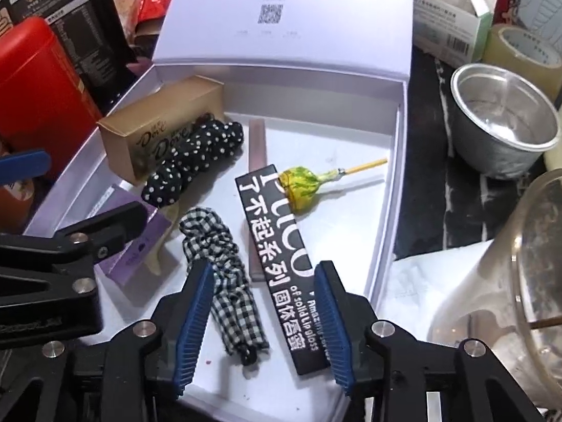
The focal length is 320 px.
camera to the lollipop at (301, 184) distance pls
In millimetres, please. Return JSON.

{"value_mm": 189}

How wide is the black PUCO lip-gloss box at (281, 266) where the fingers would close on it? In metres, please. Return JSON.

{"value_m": 0.023}

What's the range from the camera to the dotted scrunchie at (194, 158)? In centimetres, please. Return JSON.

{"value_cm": 20.5}

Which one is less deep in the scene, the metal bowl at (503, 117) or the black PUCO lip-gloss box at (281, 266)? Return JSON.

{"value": "black PUCO lip-gloss box"}

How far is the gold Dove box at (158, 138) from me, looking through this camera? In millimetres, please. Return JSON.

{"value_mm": 204}

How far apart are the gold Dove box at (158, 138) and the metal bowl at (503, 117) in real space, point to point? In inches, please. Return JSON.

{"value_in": 10.8}

